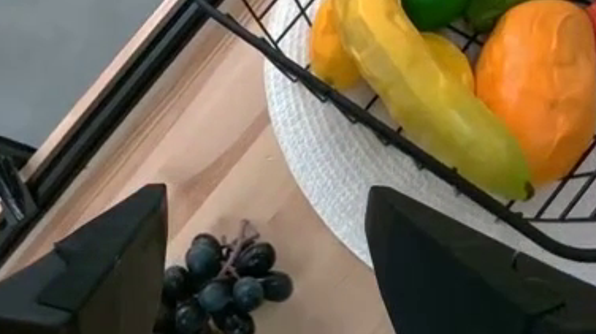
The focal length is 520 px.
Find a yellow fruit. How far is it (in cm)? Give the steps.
Position in the image: (538, 70)
Opposite edges: (527, 2), (550, 181)
Size in the image = sqrt((550 - 527)**2 + (181 - 2)**2) = 180 px
Physical size ~ 9.8 cm
Depth = focal length * physical size / size in the image = 520 * 9.8 / 180 = 28.3 cm
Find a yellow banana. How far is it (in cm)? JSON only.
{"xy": [450, 124], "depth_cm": 25.4}
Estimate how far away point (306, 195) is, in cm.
33.6
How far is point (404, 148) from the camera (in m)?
0.227
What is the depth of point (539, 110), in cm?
25.8
